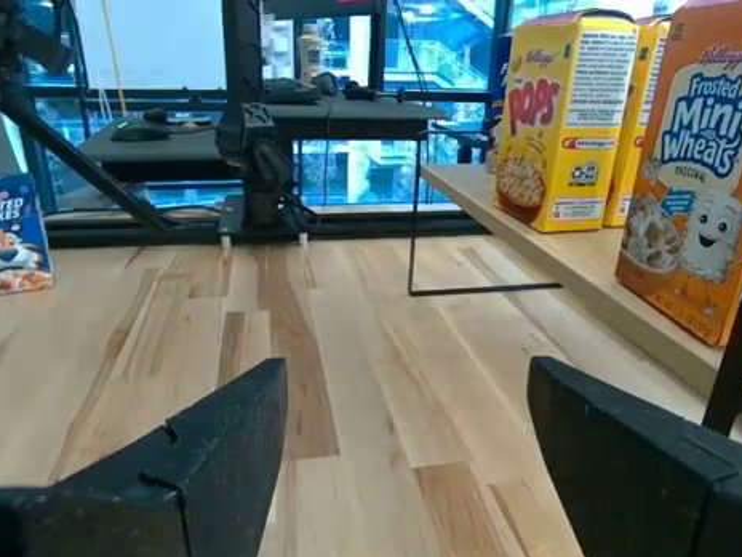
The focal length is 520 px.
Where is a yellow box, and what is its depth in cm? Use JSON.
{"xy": [573, 48], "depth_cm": 28.2}
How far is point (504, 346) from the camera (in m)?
0.493
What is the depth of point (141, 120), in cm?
132.1
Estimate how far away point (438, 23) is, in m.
3.356
